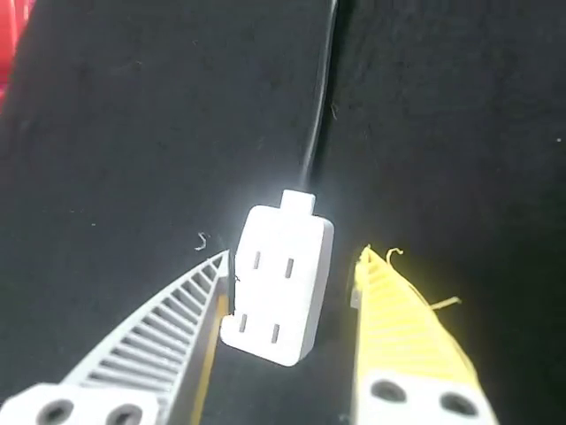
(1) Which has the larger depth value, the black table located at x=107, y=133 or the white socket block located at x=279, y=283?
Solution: black table
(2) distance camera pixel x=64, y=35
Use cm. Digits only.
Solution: 19.9
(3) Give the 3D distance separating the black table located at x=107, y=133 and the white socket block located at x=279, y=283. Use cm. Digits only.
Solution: 11.3
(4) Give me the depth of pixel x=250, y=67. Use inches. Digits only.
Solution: 6.2
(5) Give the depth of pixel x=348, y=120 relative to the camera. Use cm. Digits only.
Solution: 14.1
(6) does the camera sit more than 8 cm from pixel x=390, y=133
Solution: Yes.
